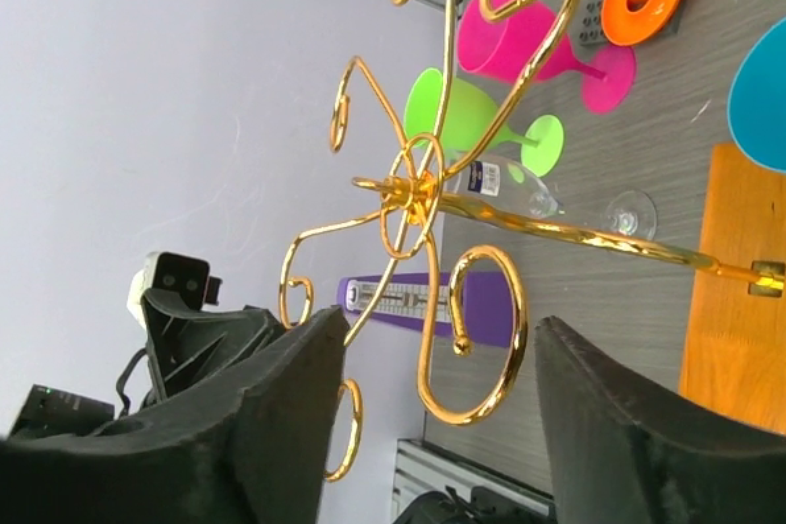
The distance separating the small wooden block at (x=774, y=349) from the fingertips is 348 mm.
